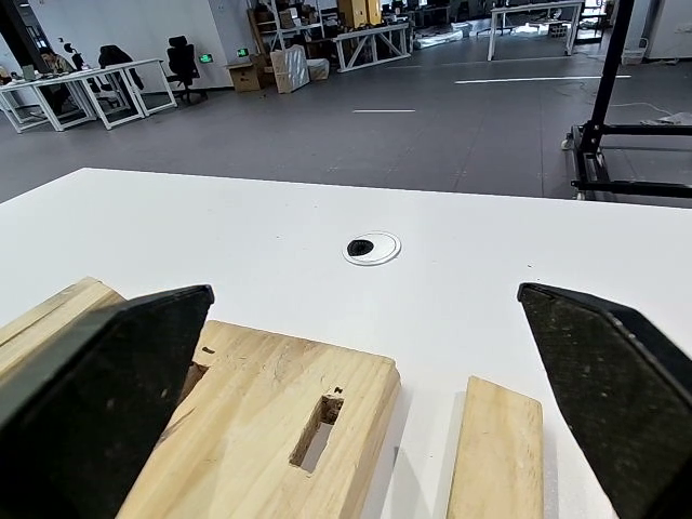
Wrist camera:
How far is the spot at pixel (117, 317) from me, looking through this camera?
~2.4 inches

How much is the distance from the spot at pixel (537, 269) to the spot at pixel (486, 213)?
~3.9 inches

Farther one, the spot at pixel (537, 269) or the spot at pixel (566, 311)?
the spot at pixel (537, 269)

